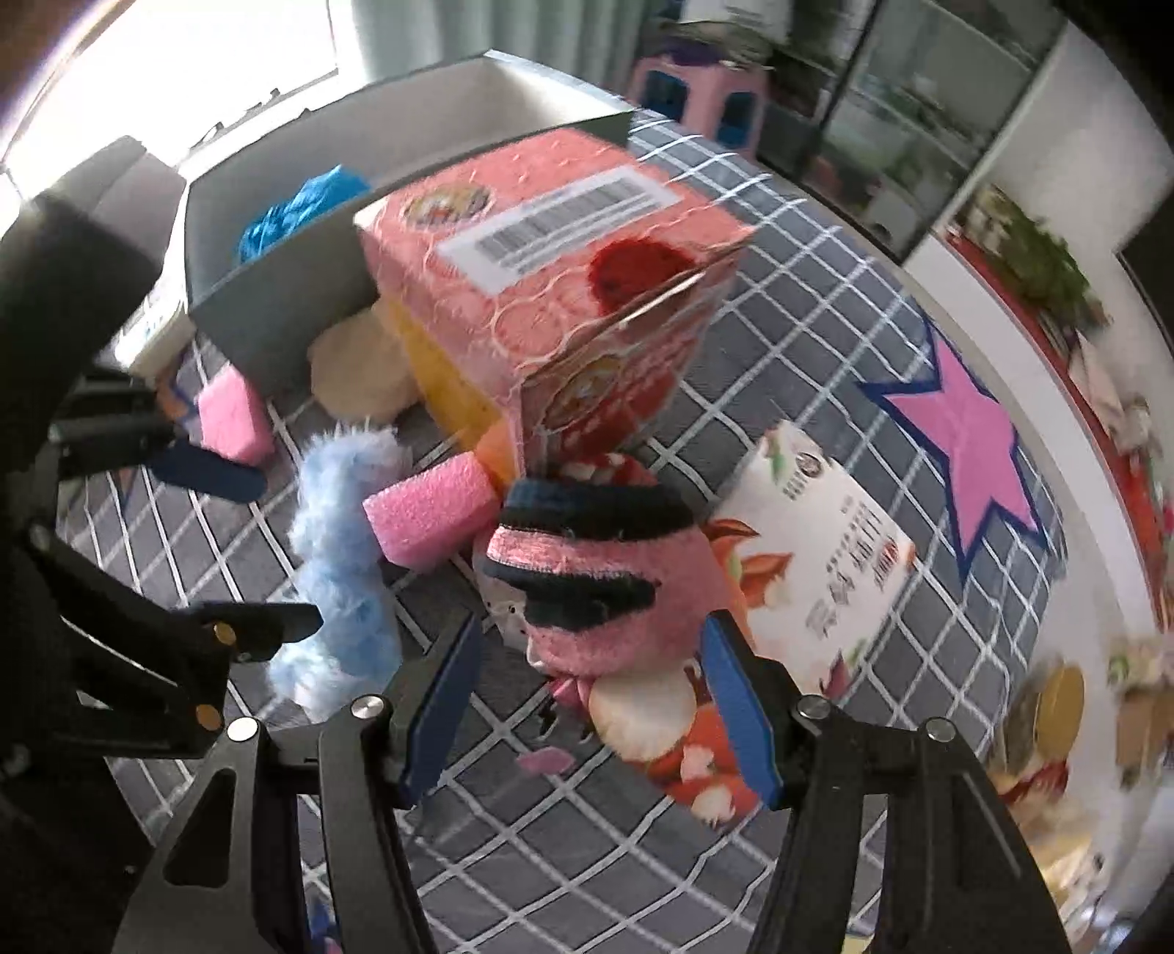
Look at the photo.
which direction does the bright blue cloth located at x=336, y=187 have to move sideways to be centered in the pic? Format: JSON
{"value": "right"}
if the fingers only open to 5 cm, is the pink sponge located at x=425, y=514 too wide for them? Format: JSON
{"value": false}
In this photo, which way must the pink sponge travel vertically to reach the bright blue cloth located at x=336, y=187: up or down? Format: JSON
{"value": "up"}
